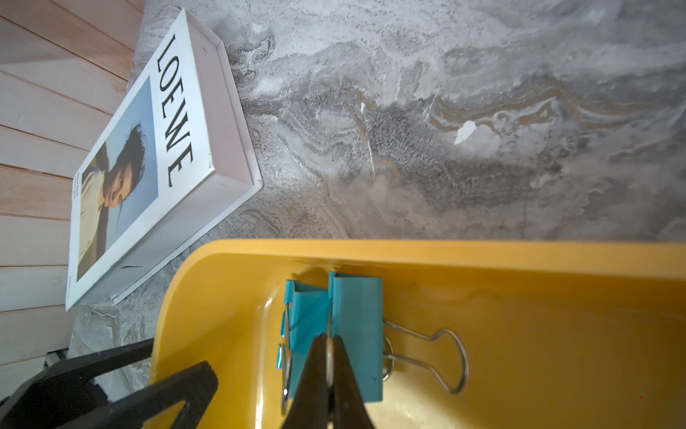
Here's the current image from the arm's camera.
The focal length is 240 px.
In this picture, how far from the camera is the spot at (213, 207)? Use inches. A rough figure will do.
Roughly 8 in.

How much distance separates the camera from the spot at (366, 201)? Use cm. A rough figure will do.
Roughly 14 cm.

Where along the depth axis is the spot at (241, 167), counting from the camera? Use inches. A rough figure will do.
Roughly 7 in.

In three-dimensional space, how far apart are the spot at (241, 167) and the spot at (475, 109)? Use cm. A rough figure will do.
Roughly 16 cm.

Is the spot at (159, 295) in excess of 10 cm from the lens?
Yes.

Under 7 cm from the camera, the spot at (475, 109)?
No.

